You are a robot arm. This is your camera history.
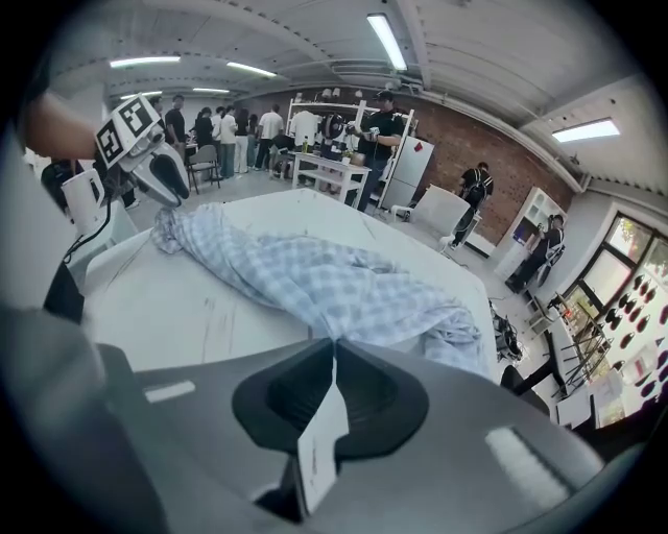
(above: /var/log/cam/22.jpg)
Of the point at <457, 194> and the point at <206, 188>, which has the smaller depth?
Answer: the point at <206, 188>
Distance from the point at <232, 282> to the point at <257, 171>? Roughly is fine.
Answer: 4.6 m
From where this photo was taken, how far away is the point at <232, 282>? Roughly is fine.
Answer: 0.2 m
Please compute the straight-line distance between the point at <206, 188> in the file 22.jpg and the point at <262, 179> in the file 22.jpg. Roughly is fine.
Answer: 1.2 m
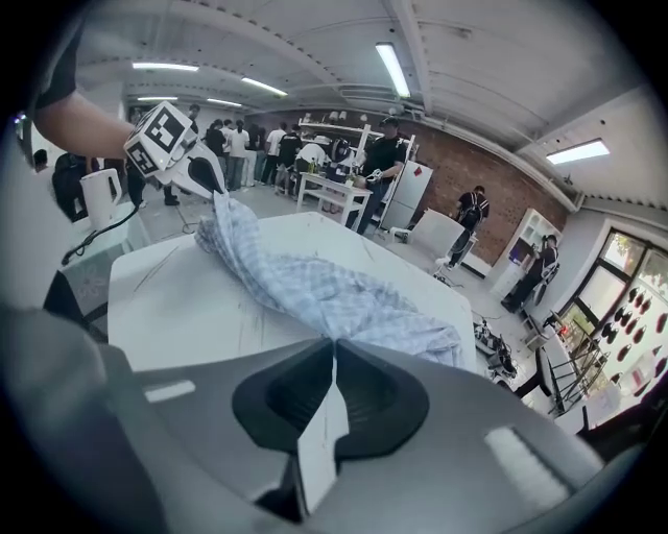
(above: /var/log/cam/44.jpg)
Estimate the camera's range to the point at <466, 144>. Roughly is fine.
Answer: 2.2 m
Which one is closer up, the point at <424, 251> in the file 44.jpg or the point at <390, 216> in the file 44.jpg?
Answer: the point at <424, 251> in the file 44.jpg
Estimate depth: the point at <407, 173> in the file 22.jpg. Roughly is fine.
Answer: 2.6 m
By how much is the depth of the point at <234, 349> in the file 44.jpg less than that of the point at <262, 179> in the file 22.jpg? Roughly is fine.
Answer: 2.9 m
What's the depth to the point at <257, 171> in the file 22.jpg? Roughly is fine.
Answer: 3.6 m
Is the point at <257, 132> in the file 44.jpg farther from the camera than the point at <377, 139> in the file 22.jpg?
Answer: yes
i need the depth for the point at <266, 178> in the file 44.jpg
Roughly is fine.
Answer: 4.0 m
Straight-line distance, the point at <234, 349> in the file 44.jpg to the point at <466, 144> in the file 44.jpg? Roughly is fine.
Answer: 4.3 m
